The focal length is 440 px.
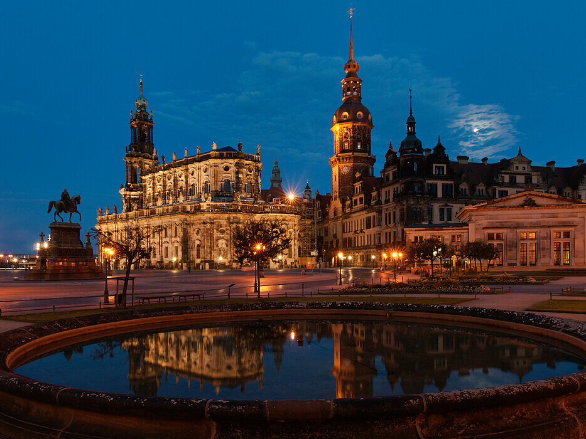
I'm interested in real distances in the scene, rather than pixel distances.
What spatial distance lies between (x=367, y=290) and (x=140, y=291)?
18315 mm

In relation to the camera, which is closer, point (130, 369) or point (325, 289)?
point (130, 369)

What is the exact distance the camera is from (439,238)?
222ft

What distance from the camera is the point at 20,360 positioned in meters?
11.3

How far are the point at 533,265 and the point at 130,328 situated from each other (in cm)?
5948

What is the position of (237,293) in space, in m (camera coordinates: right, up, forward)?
(-4.09, -5.50, 32.42)

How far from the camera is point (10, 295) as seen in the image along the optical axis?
32284 mm

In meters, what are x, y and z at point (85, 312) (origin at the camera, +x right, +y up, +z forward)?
(-9.84, -4.43, 20.78)

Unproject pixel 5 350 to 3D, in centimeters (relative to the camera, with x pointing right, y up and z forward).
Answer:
(-675, -310, 1033)

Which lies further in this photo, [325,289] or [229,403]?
[325,289]

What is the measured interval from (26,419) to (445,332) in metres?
12.7

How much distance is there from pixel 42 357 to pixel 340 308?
11161 millimetres

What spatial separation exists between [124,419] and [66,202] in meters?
61.1

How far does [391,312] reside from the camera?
1781 cm

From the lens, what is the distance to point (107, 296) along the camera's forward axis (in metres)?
26.2

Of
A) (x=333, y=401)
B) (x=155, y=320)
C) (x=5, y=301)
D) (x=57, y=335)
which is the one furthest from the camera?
(x=5, y=301)

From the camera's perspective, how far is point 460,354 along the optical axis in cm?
1204

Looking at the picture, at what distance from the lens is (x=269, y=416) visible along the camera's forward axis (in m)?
5.43

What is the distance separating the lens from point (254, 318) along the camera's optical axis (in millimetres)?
18101

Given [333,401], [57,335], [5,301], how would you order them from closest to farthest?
1. [333,401]
2. [57,335]
3. [5,301]

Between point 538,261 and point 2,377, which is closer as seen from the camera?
point 2,377

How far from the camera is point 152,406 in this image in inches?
223

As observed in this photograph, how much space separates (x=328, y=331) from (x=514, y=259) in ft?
179
